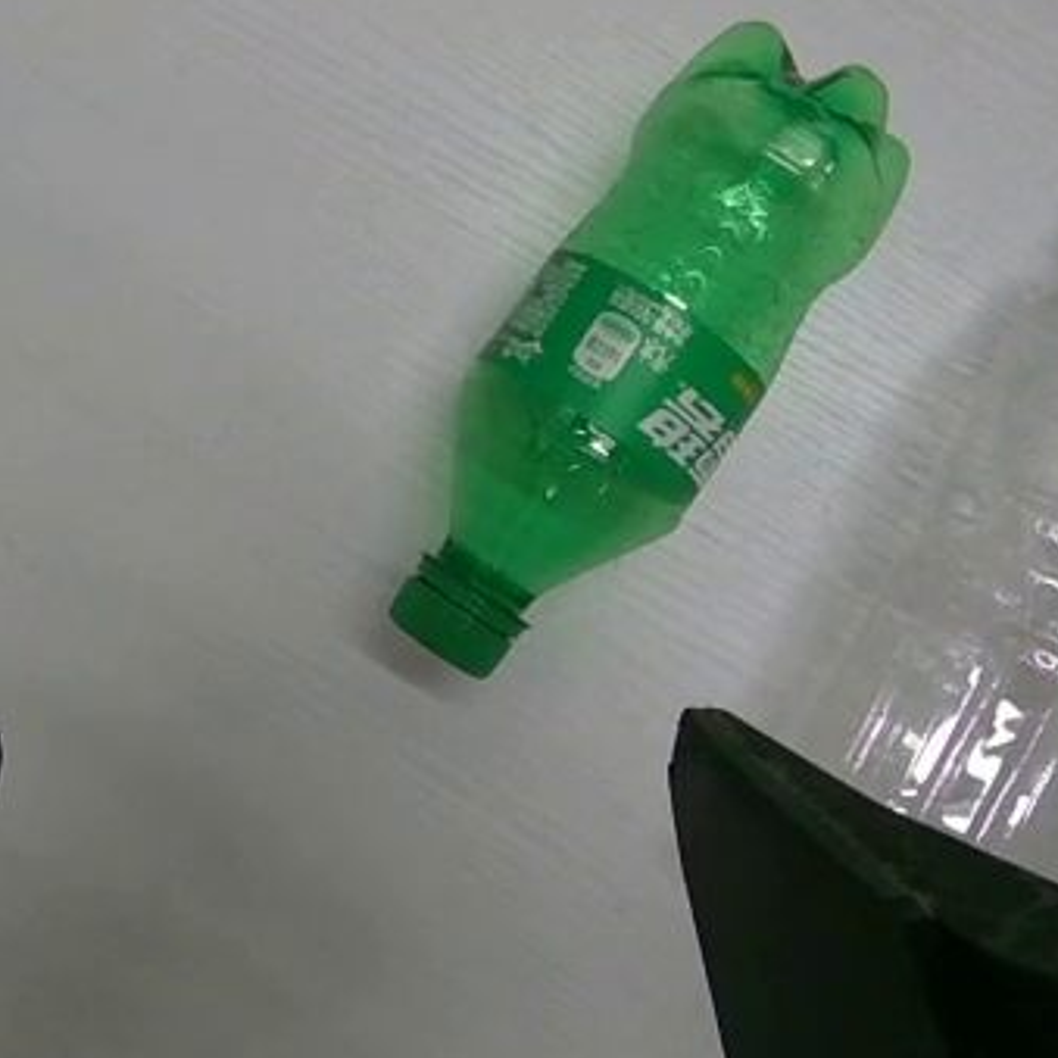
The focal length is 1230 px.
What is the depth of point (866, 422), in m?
0.320
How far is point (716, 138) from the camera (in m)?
0.270
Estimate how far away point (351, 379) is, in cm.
32.7
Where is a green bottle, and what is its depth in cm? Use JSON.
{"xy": [613, 394], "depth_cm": 26.5}
